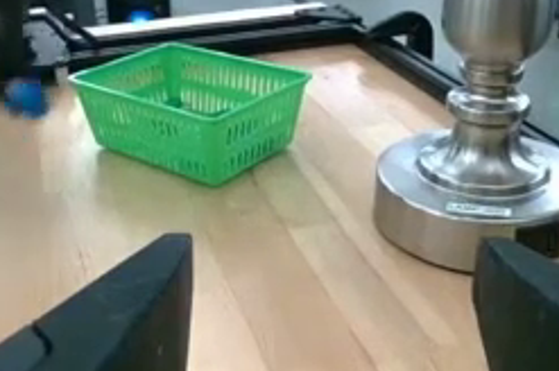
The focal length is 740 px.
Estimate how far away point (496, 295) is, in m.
0.098
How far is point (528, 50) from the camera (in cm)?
39.5
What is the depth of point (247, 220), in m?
0.458
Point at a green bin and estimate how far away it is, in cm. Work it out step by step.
Pixel: (177, 123)
Edges: (78, 89), (292, 135)
Size in pixels = √((292 - 78)² + (135 - 89)²) = 219 px
True size ≈ 16.0 cm
Depth = focal length · true size / size in pixels = 740 · 16.0 / 219 = 54.1 cm
